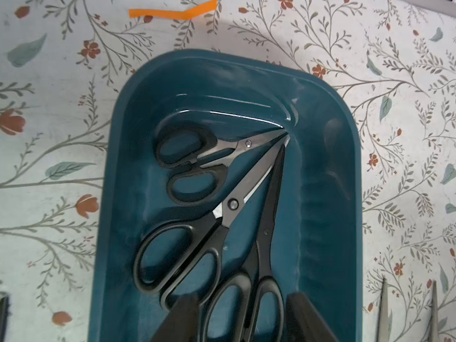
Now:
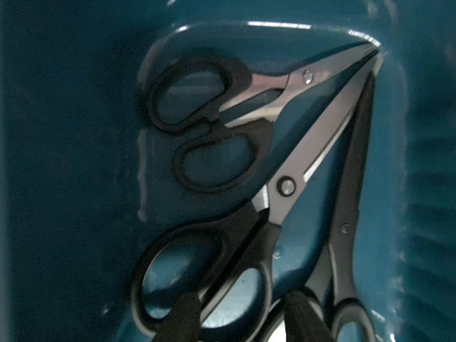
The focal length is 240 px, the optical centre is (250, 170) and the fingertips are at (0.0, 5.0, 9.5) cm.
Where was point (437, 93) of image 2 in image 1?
[315, 158]
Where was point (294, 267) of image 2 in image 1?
[235, 255]
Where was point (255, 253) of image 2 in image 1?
[212, 244]
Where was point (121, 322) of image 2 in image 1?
[125, 282]
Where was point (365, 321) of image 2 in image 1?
[277, 291]
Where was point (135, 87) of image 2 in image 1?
[151, 139]
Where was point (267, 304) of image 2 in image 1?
[217, 278]
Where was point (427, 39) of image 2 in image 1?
[309, 131]
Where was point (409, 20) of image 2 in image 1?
[303, 120]
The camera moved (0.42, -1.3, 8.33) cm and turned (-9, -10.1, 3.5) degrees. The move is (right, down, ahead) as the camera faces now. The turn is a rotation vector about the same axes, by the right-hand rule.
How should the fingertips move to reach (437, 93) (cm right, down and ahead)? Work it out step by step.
In image 1: (315, 158)
Lens distortion: small
Without the rotation = (315, 158) rotated by (9, 10.1, -3.5) degrees = (363, 112)
Parallax in x = 363 - 437 = -74 px
Pixels from centre = 363 - 250 = 113 px
Depth = (focal length · move right - pixels from centre · move ahead) / parallax = (240 · 0.42 - 113 · 8.33) / (-74) = (100.8 - 941.29) / (-74) = -840.49 / (-74) = 11.4 cm
Right of the camera ≈ 8.9 cm
Down from the camera ≈ -3.4 cm
From the fingertips = (right, down, depth) - fingertips = (8.9, -3.4, 11.4) - (0.0, 5.0, 9.5) = (8.9, -8.4, 1.9) cm
Between the fingers? no
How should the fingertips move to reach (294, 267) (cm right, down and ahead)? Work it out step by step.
In image 1: (235, 255)
Lens distortion: small
Without the rotation = (235, 255) rotated by (9, 10.1, -3.5) degrees = (281, 214)
Parallax in y = 214 - 267 = -53 px
Pixels from centre = 214 - 170 = 44 px
Depth = (focal length · move down - pixels from centre · move ahead) / parallax = (240 · (-1.3) - 44 · 8.33) / (-53) = (-312 - 366.52) / (-53) = -678.52 / (-53) = 12.8 cm
Right of the camera ≈ 2.3 cm
Down from the camera ≈ 4.9 cm
From the fingertips = (right, down, depth) - fingertips = (2.3, 4.9, 12.8) - (0.0, 5.0, 9.5) = (2.3, -0.1, 3.3) cm
Between the fingers? no
